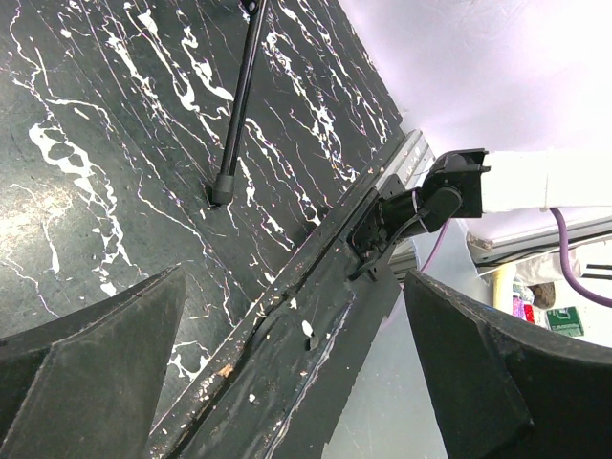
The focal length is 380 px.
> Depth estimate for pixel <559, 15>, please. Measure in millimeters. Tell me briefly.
From the viewpoint of this photo, pixel <559, 15> is 541 mm away.
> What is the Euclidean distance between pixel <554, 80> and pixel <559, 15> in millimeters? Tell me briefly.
Going straight from pixel <554, 80> to pixel <559, 15> covers 93 mm.
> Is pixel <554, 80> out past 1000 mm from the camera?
No.
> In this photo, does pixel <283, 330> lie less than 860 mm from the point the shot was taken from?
Yes.
